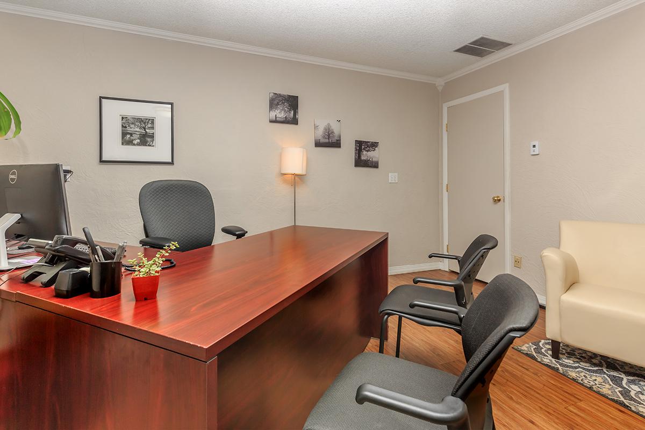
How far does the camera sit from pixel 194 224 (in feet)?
8.47

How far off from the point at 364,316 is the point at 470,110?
9.97 ft

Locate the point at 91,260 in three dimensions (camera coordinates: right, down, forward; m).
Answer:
(-0.66, 0.13, 0.99)

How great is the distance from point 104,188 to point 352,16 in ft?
8.77

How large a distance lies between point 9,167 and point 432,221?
13.8 ft

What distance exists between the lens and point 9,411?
105 centimetres

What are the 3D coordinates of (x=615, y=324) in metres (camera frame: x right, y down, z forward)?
(1.61, 0.61, 1.92)

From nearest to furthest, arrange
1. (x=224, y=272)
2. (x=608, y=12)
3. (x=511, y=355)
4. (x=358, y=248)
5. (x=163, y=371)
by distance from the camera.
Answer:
(x=163, y=371) < (x=224, y=272) < (x=358, y=248) < (x=511, y=355) < (x=608, y=12)

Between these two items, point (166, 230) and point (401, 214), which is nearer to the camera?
point (166, 230)

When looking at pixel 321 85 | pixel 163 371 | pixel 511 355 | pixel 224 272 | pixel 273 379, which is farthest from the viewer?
pixel 321 85

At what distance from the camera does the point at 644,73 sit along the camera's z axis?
2.60m

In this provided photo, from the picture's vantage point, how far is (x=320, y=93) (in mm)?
3998

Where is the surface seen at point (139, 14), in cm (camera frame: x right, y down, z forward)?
(-154, -169, 293)

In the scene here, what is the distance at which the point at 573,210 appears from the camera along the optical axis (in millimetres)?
3084

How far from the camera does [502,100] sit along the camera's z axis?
3699 millimetres

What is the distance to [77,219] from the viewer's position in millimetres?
3096

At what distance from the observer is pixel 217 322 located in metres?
0.81

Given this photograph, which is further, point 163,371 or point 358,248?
point 358,248

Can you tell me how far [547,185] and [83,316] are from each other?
369 centimetres

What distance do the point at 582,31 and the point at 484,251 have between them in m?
2.65

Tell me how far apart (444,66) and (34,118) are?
414 cm

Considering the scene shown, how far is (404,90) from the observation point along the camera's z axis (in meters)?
4.41

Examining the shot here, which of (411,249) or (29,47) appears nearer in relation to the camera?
(29,47)
